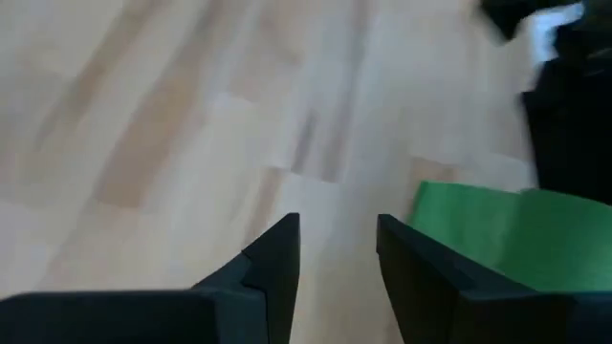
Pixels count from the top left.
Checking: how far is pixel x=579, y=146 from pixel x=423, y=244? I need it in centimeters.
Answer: 9.6cm.
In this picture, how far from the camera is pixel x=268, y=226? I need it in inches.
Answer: 6.9in.
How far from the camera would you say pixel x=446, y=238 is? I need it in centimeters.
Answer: 17.6cm.
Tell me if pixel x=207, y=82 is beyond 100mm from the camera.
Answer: Yep.
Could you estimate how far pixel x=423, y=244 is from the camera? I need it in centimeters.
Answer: 8.0cm.
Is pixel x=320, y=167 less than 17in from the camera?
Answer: Yep.
